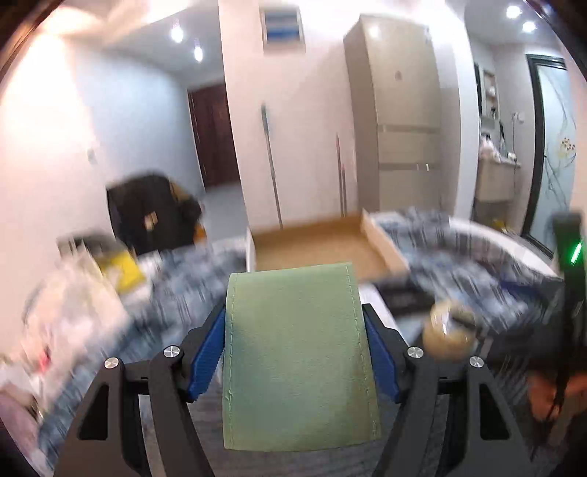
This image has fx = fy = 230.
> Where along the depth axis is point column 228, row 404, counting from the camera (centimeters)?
Looks like 7.9 centimeters.
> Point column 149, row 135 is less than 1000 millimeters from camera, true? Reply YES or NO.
NO
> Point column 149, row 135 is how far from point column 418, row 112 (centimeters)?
Roughly 292.3 centimeters in a straight line.
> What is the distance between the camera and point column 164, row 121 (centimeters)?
254.4 centimeters, roughly.
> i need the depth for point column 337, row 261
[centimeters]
The camera is 40.1 centimeters from point column 337, row 261.
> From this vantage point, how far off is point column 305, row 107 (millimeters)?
Point column 305, row 107 sits about 1472 millimeters away.
